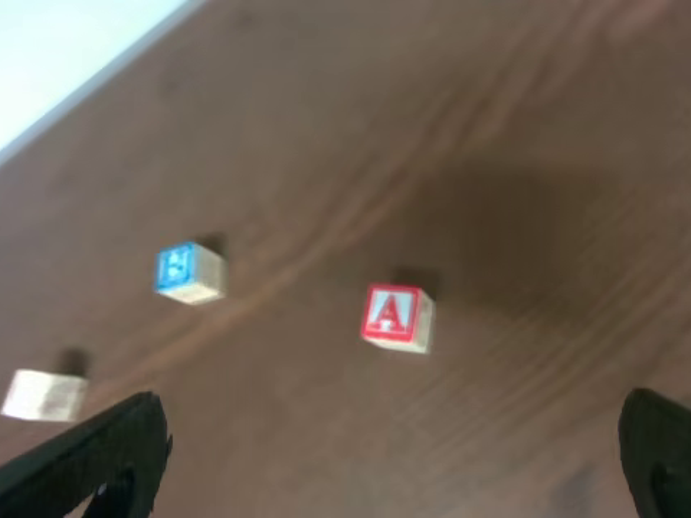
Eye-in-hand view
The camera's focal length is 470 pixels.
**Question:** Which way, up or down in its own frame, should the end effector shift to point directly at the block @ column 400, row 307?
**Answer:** Down.

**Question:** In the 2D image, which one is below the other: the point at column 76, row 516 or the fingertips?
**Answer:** The point at column 76, row 516.

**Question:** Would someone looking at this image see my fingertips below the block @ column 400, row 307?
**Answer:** Yes.

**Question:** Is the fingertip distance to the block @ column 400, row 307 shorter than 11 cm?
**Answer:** No.

